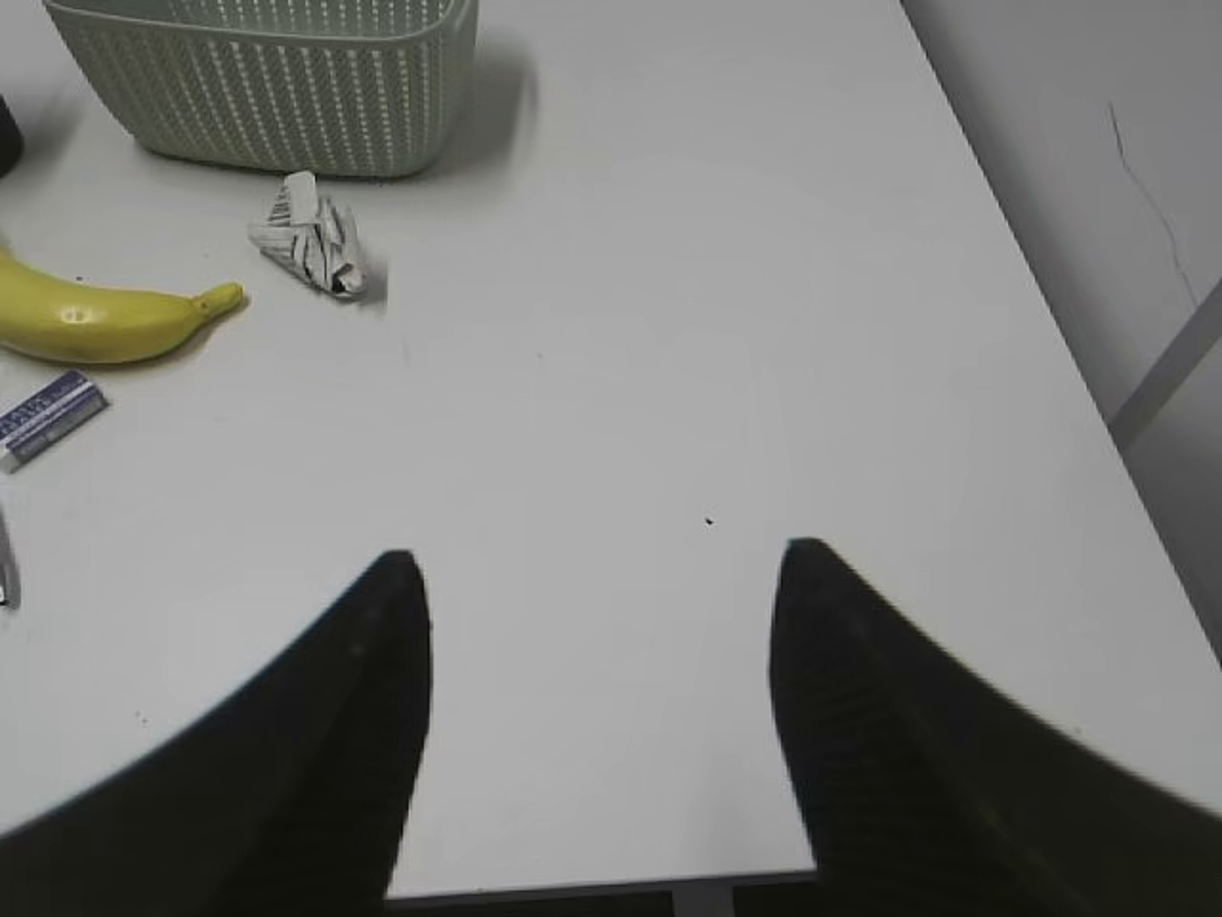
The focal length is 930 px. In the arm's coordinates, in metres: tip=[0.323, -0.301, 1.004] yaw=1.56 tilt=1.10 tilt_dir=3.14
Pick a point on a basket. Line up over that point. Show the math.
Basket: at (270, 86)
Where the gripper would land: below the image
Offset right in the image ≈ -0.155 m
Offset up in the image ≈ 0.355 m
Image right, in the arm's axes = (cos(yaw), sin(yaw)) = (cos(1.56), sin(1.56)) = (0.011, 1.000)
Image up, in the arm's axes = (-sin(yaw), cos(yaw)) = (-1.000, 0.011)
Move = offset right * image right + offset up * image up = -0.155 * (0.011, 1.000) + 0.355 * (-1.000, 0.011) = (-0.357, -0.151) m
Target = tip + move = (0.323, -0.301) + (-0.357, -0.151) = (-0.034, -0.452) m
Distance to move = sqrt((-0.357)^2 + (-0.151)^2) = 0.388 m
Already lined up (within 0.02 m)? 0.388 >= 0.02, so no
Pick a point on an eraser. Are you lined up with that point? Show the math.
Eraser: at (48, 419)
Where the gripper would land: below the image
Offset right in the image ≈ -0.227 m
Offset up in the image ≈ 0.195 m
Image right, in the arm's axes = (cos(yaw), sin(yaw)) = (cos(1.56), sin(1.56)) = (0.011, 1.000)
Image up, in the arm's axes = (-sin(yaw), cos(yaw)) = (-1.000, 0.011)
Move = offset right * image right + offset up * image up = -0.227 * (0.011, 1.000) + 0.195 * (-1.000, 0.011) = (-0.197, -0.225) m
Target = tip + move = (0.323, -0.301) + (-0.197, -0.225) = (0.126, -0.526) m
Distance to move = sqrt((-0.197)^2 + (-0.225)^2) = 0.299 m
Lined up (within 0.02 m)? 0.299 >= 0.02, so no
